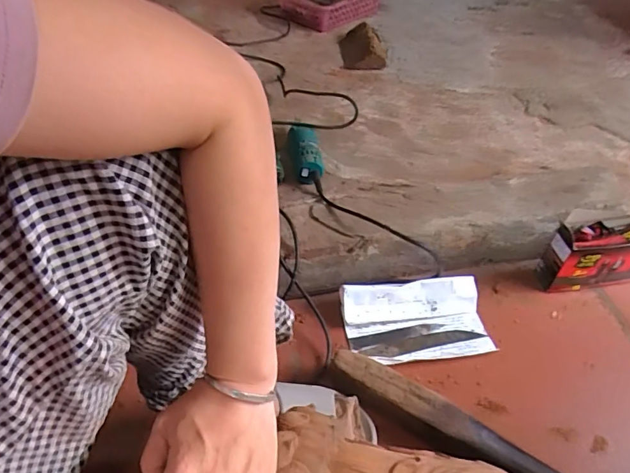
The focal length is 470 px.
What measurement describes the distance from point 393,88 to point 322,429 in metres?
1.060

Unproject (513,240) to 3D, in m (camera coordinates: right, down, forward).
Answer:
(0.344, 0.007, 0.814)

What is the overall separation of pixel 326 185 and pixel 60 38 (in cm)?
63.8

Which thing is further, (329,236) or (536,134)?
(536,134)

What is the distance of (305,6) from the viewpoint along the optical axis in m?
1.450

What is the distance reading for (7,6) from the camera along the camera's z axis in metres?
0.180

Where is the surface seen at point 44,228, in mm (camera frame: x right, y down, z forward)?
(-145, -4, 249)

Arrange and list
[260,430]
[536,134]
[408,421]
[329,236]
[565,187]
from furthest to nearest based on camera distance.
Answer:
[536,134] → [565,187] → [329,236] → [408,421] → [260,430]

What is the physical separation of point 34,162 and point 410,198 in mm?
639

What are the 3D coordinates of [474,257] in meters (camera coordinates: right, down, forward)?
(0.277, 0.037, 0.815)

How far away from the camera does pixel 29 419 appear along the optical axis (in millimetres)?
295

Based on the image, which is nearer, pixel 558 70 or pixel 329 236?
pixel 329 236

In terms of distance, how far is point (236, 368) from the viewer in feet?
1.131

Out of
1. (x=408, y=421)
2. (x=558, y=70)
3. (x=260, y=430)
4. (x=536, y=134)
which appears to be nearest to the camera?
(x=260, y=430)

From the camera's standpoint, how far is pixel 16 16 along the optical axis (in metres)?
0.181

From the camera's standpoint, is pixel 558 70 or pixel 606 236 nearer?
pixel 606 236

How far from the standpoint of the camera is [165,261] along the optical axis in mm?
313

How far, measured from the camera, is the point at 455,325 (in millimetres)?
731

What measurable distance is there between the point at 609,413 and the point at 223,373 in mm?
570

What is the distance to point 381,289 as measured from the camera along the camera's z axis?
28.43 inches

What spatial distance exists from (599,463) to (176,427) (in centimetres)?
54.2

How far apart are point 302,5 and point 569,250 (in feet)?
3.671

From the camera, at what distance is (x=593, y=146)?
3.690ft
